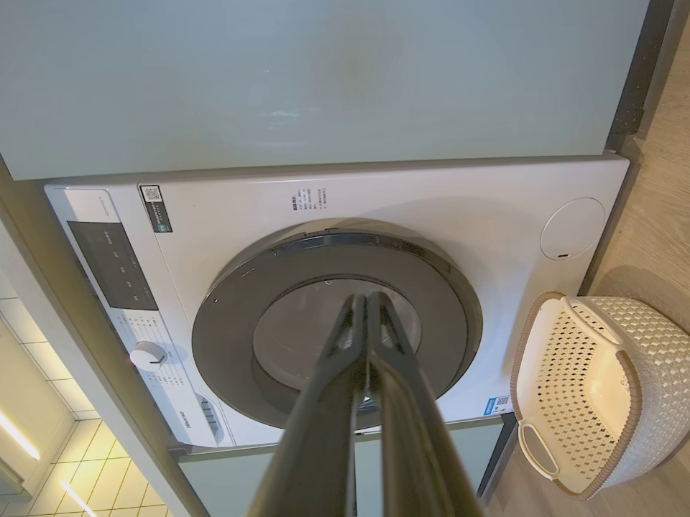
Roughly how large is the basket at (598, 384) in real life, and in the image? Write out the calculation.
Real span ≈ 32.4 cm
Opposite edges: (536, 469), (654, 309)
Span in pixels = √((654 - 536)² + (469 - 309)²) = 199 px
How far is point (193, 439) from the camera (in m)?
0.735
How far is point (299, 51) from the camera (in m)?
0.394
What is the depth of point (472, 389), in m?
0.761
